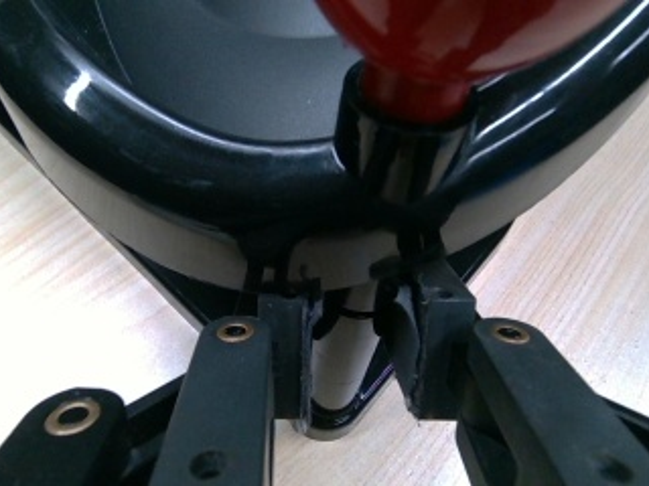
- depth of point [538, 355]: 66 mm
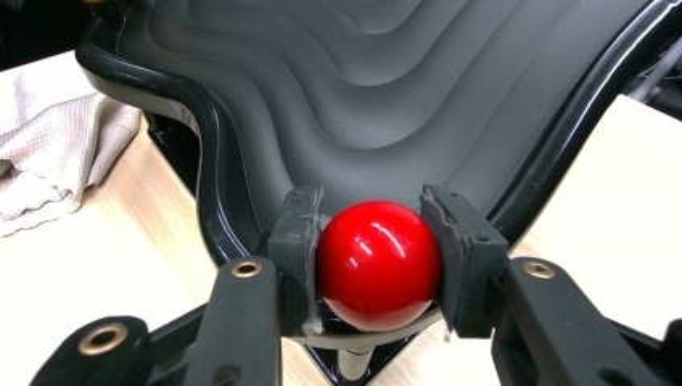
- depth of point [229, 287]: 62 mm
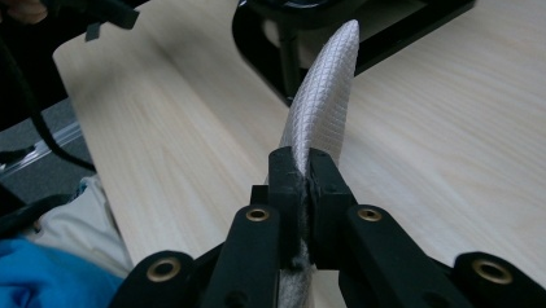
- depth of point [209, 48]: 371 mm
